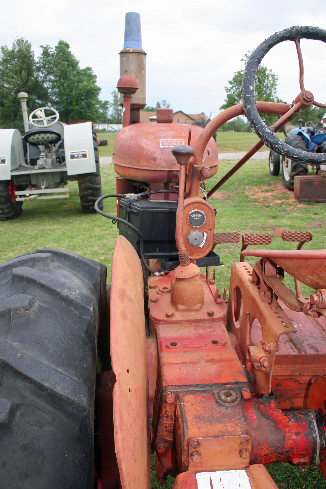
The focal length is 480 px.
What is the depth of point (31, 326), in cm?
108.3
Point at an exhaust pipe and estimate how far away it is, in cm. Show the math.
Position in the image: (133, 63)
Opposite edges: (131, 11), (136, 121)
Size in the image = sqrt((136 - 131)**2 + (121 - 11)**2) = 110 px
Actual size ~ 48.8 cm
Distance = focal length * actual size / size in the image = 480 * 48.8 / 110 = 212.9 cm
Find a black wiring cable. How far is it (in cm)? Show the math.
Position in the image: (126, 224)
Opposite edges: (103, 195), (158, 275)
Size in the image = sqrt((158 - 103)**2 + (275 - 195)**2) = 97 px
Actual size ~ 29.7 cm
Distance = focal length * actual size / size in the image = 480 * 29.7 / 97 = 147.0 cm
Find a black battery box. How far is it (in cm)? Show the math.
Position in the image: (155, 230)
Opposite edges: (120, 201), (217, 265)
Size in the image = sqrt((217 - 120)**2 + (265 - 201)**2) = 116 px
Actual size ~ 36.7 cm
Distance = focal length * actual size / size in the image = 480 * 36.7 / 116 = 151.9 cm
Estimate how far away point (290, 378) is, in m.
1.281
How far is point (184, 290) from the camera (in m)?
1.306
